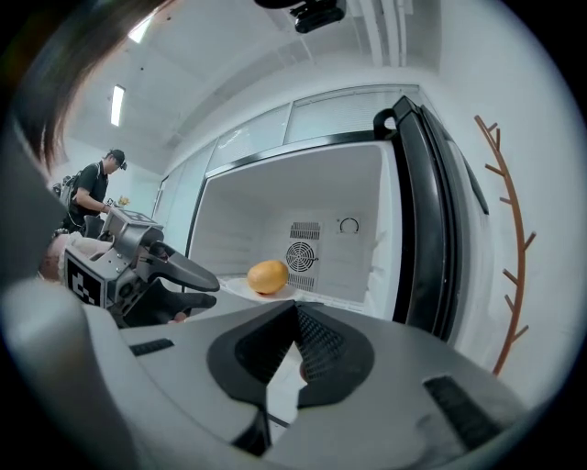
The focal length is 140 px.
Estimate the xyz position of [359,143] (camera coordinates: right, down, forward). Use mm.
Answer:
(81, -111, 143)

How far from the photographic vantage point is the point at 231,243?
1.203 ft

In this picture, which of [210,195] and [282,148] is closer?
[282,148]

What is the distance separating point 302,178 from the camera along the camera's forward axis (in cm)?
24.0

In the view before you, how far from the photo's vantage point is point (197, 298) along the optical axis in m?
0.15

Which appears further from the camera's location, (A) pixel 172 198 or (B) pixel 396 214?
(A) pixel 172 198

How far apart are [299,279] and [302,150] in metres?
0.30

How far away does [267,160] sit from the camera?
0.670ft

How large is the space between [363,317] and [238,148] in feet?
5.00

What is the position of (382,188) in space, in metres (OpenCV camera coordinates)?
(0.110, -0.057, 0.151)

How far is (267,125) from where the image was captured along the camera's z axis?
1033 mm

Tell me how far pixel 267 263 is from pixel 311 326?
175 mm

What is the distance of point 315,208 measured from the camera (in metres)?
0.37

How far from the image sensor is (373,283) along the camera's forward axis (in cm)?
18.3

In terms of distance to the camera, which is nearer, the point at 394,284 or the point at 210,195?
the point at 394,284

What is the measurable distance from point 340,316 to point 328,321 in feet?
0.04

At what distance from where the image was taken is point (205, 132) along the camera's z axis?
1.68 metres

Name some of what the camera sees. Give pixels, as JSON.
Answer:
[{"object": "person", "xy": [92, 188]}, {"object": "branch-shaped orange stand", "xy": [520, 245]}]
